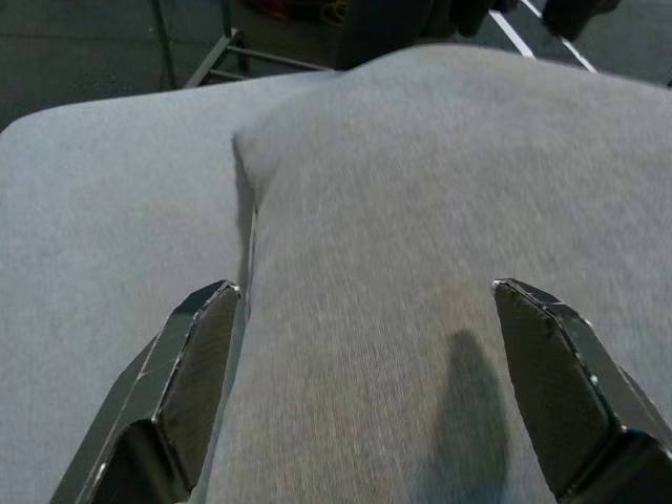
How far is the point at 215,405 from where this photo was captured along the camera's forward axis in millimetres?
89

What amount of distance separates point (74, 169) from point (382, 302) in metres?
0.337

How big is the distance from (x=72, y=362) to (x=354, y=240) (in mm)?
207

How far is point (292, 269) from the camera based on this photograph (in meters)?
0.175

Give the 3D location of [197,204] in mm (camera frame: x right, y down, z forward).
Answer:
(-114, -36, 346)

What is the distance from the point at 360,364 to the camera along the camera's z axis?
13.1 cm

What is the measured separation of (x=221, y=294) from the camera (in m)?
0.099

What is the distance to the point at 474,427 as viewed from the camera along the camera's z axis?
114 mm

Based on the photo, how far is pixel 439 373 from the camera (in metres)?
0.124

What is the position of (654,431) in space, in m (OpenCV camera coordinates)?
(0.048, 0.028, 0.064)

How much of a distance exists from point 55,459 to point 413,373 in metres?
0.216

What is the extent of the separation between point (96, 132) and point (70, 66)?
0.685m

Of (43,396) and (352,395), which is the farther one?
(43,396)

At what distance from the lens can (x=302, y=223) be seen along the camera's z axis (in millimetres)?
192

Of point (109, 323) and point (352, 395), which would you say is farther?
point (109, 323)

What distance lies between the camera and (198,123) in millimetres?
414

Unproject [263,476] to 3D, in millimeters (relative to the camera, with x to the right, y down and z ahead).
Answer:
(-22, 65, 121)

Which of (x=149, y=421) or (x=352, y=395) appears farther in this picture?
(x=352, y=395)

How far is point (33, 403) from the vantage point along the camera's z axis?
245 mm

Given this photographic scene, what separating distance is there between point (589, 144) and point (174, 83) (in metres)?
0.815

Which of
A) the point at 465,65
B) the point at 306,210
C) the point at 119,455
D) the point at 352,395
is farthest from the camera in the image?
the point at 465,65

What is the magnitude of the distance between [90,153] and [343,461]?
0.371m

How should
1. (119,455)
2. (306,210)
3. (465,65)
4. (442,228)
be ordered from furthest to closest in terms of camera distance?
(465,65)
(306,210)
(442,228)
(119,455)
